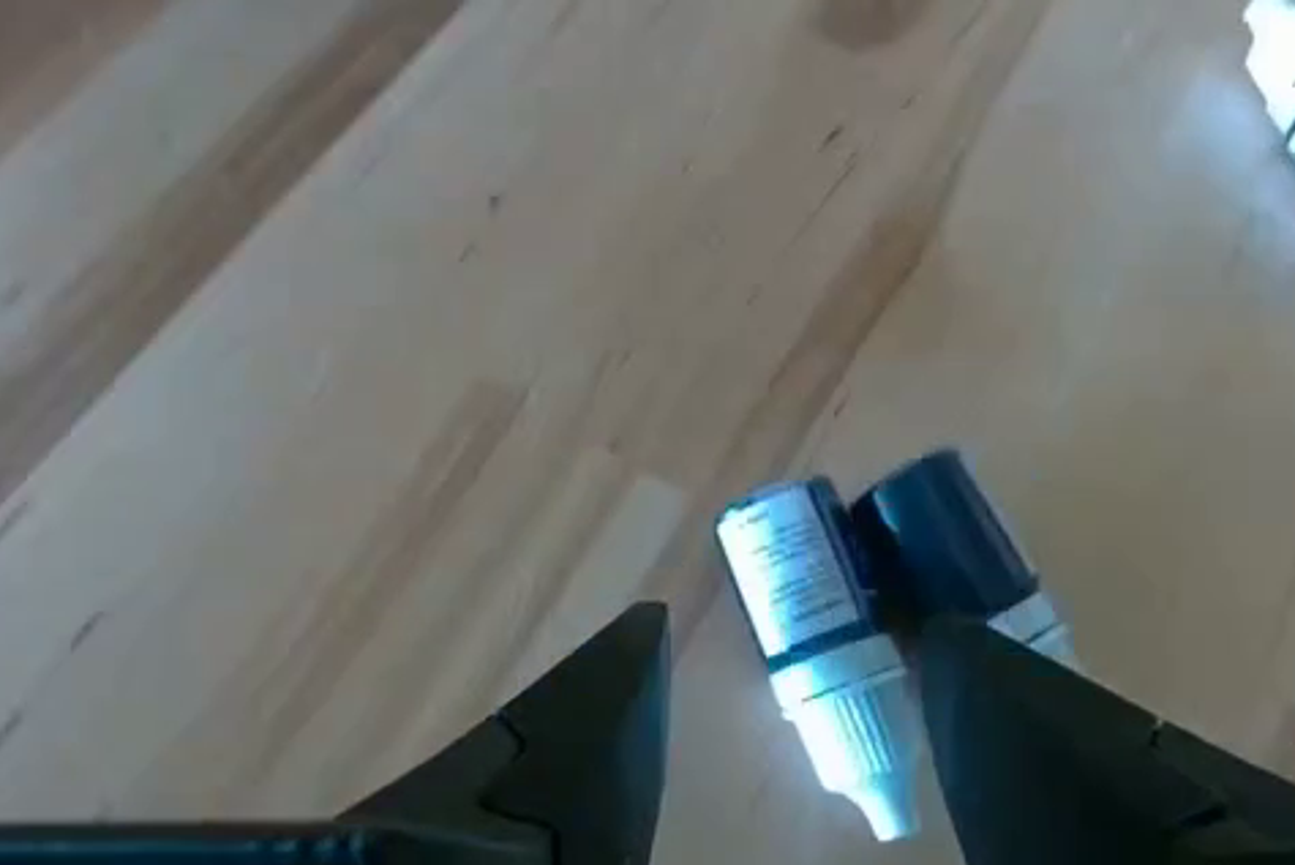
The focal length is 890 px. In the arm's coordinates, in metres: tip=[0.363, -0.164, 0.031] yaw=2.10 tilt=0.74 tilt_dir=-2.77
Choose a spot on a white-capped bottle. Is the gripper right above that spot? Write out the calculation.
White-capped bottle: at (813, 628)
Where the gripper would land: (792, 673)
Offset right in the image ≈ 0.003 m
Offset up in the image ≈ 0.007 m
Image right, in the arm's axes = (cos(yaw), sin(yaw)) = (cos(2.10), sin(2.10)) = (-0.505, 0.863)
Image up, in the arm's axes = (-sin(yaw), cos(yaw)) = (-0.863, -0.505)
Move = offset right * image right + offset up * image up = 0.003 * (-0.505, 0.863) + 0.007 * (-0.863, -0.505) = (-0.008, -0.001) m
Target = tip + move = (0.363, -0.164) + (-0.008, -0.001) = (0.355, -0.165) m
Distance to move = sqrt((-0.008)^2 + (-0.001)^2) = 0.008 m
Lined up (within 0.02 m)? 0.008 < 0.02, so yes
